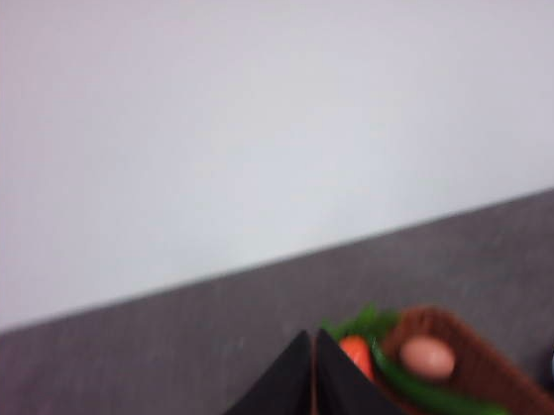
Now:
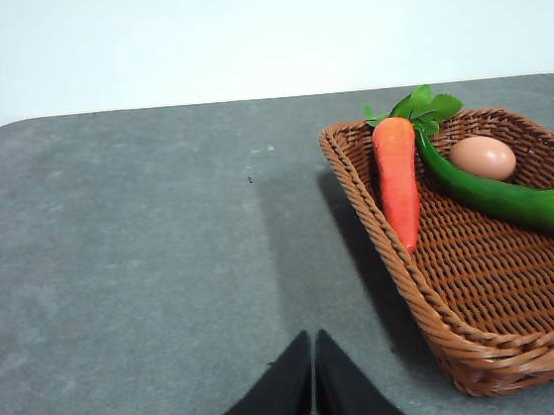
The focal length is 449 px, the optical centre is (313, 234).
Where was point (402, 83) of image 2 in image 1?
[347, 239]
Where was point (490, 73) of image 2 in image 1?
[419, 219]
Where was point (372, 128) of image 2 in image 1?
hidden
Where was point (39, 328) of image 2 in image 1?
out of view
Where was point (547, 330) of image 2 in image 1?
out of view
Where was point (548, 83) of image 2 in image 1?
[469, 225]
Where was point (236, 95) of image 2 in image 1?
[200, 275]
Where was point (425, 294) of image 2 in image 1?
out of view
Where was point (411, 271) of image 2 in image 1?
out of view
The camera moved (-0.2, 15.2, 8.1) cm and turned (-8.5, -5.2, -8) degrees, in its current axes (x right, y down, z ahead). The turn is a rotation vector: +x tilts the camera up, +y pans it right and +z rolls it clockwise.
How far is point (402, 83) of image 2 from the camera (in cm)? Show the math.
In image 1: (347, 239)
Lens distortion: small
Without the rotation = (347, 239) rotated by (8.5, 5.2, 8) degrees = (392, 180)
Parallax in y = 180 - 83 = 97 px
Pixels from centre = 180 - 234 = -54 px
Depth = (focal length * move down - pixels from centre * move ahead) / parallax = (449 * 15.2 - (-54) * 8.1) / 97 = (6824.8 - (-437.4)) / 97 = 7262.2 / 97 = 74.9 cm
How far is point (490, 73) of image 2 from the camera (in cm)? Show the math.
In image 1: (419, 219)
Lens distortion: small
Without the rotation = (419, 219) rotated by (8.5, 5.2, 8) degrees = (471, 169)
Parallax in y = 169 - 73 = 96 px
Pixels from centre = 169 - 234 = -65 px
Depth = (focal length * move down - pixels from centre * move ahead) / parallax = (449 * 15.2 - (-65) * 8.1) / 96 = (6824.8 - (-526.5)) / 96 = 7351.3 / 96 = 76.6 cm
